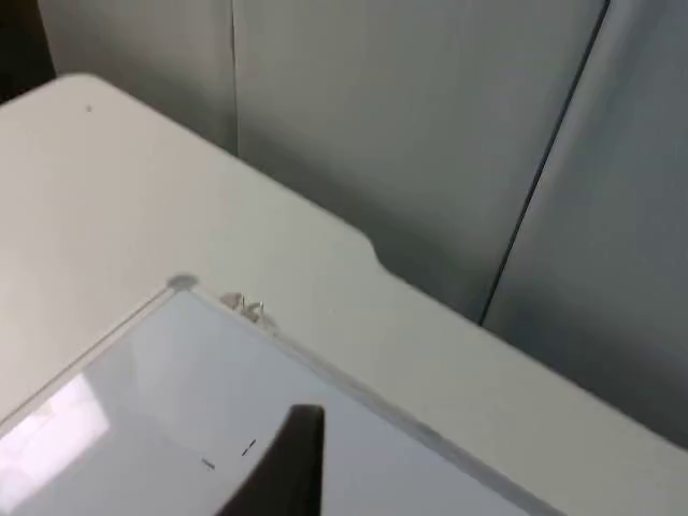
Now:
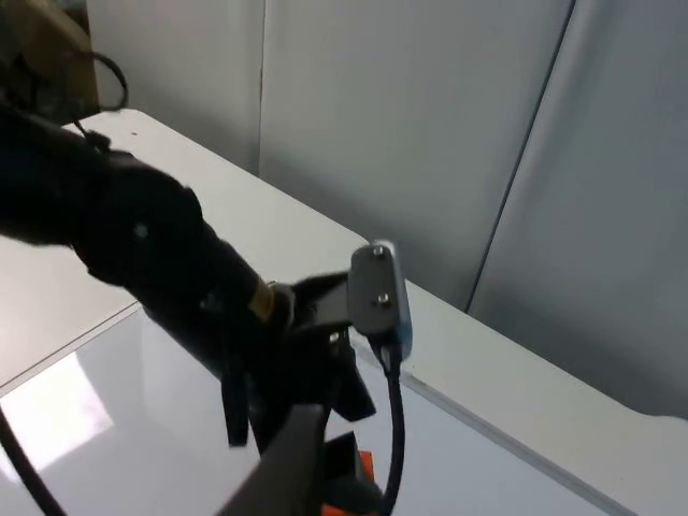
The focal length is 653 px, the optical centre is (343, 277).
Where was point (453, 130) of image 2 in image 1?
[467, 109]
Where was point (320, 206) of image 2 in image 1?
[310, 189]
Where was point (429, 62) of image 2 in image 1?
[438, 26]
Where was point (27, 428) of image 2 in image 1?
out of view
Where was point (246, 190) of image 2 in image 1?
[222, 175]
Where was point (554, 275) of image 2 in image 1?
[588, 282]
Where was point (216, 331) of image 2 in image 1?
moved
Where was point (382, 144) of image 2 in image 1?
[380, 122]
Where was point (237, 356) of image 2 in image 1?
moved
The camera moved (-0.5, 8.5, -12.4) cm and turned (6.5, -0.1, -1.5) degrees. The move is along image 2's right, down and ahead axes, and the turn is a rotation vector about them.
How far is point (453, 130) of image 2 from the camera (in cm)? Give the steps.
Match in image 1: (467, 109)
Lens distortion: small
With the camera's turn undone = (467, 109) rotated by (-6.5, 0.1, 1.5) degrees = (469, 189)
Disparity in y = 189 - 130 = 59 px
Pixels from centre = 189 - 277 = -88 px
Depth = (focal length * move down - pixels from centre * move ahead) / disparity = (653 * 8.5 - (-88) * (-12.4)) / 59 = (5550.5 - 1091.2) / 59 = 4459.3 / 59 = 75.6 cm
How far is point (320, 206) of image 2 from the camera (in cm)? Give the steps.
Match in image 1: (310, 189)
Lens distortion: small
With the camera's turn undone = (310, 189) rotated by (-6.5, 0.1, 1.5) degrees = (313, 263)
Disparity in y = 263 - 206 = 57 px
Pixels from centre = 263 - 277 = -14 px
Depth = (focal length * move down - pixels from centre * move ahead) / disparity = (653 * 8.5 - (-14) * (-12.4)) / 57 = (5550.5 - 173.6) / 57 = 5376.9 / 57 = 94.3 cm
